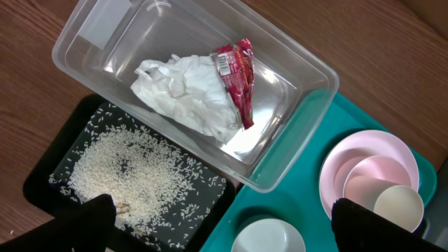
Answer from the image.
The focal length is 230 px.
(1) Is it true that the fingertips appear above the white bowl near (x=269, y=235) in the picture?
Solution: Yes
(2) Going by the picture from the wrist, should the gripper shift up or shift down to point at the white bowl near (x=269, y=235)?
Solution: Down
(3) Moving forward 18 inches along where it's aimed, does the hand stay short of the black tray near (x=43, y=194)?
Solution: No
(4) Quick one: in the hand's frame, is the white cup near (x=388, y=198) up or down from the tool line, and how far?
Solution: 6.2 inches down
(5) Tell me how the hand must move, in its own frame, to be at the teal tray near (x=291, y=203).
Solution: 4.6 inches right, 8.9 inches down, 9.1 inches forward
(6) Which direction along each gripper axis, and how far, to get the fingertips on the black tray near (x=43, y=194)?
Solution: 11.4 inches left, 7.1 inches down, 7.9 inches forward
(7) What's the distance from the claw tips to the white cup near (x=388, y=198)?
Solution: 12.9 inches
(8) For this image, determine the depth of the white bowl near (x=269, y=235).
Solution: 15.6 inches
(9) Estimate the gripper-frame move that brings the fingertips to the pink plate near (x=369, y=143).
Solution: 10.0 inches right, 5.1 inches down, 10.8 inches forward
